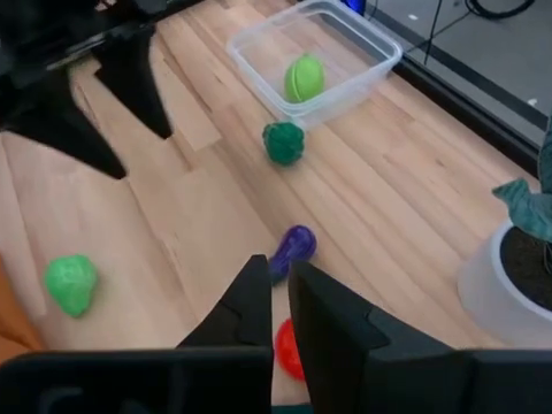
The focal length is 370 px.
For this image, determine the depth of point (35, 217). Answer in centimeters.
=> About 44.1 centimeters.
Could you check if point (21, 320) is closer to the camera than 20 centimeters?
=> No.
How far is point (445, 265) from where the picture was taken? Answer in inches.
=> About 15.4 inches.
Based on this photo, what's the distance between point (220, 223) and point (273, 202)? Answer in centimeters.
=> About 6.6 centimeters.
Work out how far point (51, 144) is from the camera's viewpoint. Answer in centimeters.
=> About 21.7 centimeters.
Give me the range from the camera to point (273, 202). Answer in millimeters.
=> About 437 millimeters.
